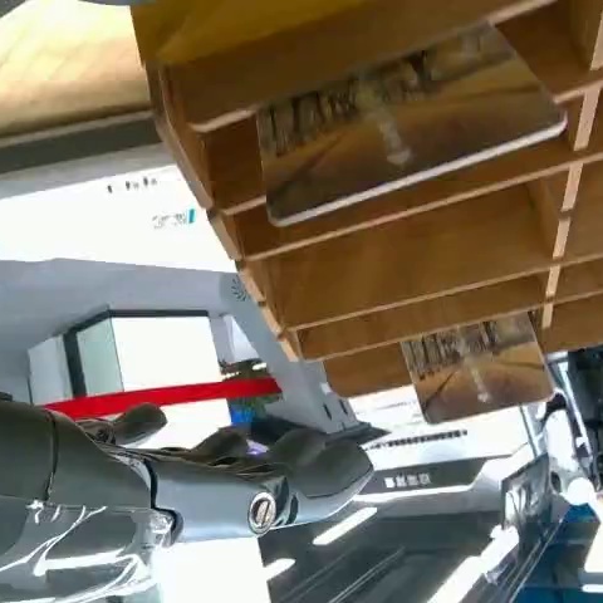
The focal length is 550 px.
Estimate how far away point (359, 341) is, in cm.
23.4
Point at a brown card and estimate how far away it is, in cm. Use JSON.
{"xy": [475, 363], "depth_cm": 24.0}
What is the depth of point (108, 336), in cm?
368.6
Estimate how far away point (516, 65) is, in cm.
10.6
